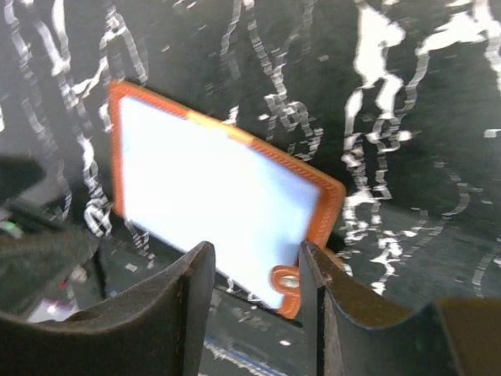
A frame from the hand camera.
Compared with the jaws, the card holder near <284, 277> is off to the right.
